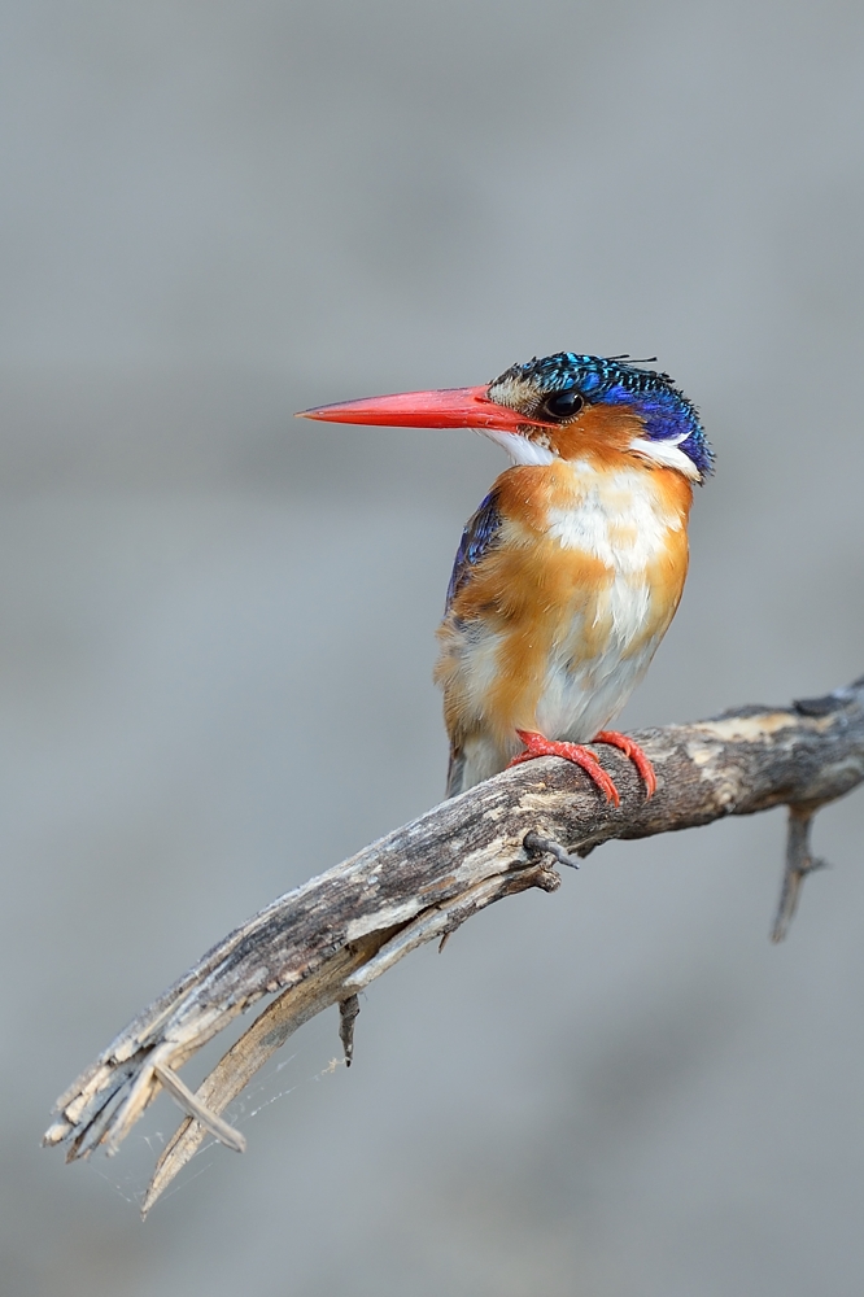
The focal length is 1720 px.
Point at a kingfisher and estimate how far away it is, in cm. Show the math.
Position in the image: (558, 554)
Endpoints: (535, 756), (581, 356)
Size in pixels = √((581 - 535)² + (756 - 356)²) = 403 px
Physical size ≈ 7.5 cm
Depth = focal length · physical size / size in pixels = 1720 · 7.5 / 403 = 32.0 cm
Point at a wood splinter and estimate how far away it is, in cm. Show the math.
Position in the image: (794, 868)
Endpoints: (781, 940), (806, 809)
Size in pixels = √((806 - 781)² + (940 - 809)²) = 133 px
Physical size ≈ 2.9 cm
Depth = focal length · physical size / size in pixels = 1720 · 2.9 / 133 = 37.5 cm
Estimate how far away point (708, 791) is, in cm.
34.4
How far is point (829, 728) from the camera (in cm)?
37.4
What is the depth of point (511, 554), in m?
0.322
